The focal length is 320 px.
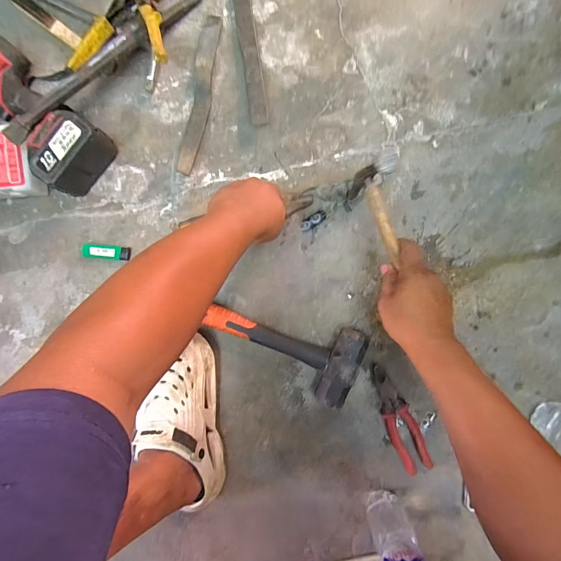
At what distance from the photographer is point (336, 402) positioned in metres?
0.52

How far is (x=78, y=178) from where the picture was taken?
545 mm

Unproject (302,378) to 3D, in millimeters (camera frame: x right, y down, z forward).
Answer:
(40, 173, 562)

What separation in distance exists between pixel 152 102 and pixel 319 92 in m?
0.29

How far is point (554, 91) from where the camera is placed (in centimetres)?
53.0

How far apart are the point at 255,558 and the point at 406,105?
0.84m

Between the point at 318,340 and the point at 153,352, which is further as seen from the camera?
the point at 318,340

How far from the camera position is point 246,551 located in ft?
1.89

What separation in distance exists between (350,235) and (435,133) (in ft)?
0.72

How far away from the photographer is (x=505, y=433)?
1.018ft

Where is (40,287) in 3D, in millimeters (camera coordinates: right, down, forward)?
(-422, 13, 584)

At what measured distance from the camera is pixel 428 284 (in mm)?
395

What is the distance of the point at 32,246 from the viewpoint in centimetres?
58.9

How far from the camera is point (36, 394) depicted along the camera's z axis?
18.0 cm

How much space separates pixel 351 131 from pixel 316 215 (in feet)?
0.51

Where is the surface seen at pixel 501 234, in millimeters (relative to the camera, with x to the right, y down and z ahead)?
(371, -76, 537)

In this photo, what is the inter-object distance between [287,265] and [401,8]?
0.46 metres

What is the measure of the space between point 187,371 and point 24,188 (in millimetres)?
404

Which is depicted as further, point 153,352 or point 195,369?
point 195,369

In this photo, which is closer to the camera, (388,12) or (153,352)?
(153,352)

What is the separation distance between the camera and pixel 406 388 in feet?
1.80
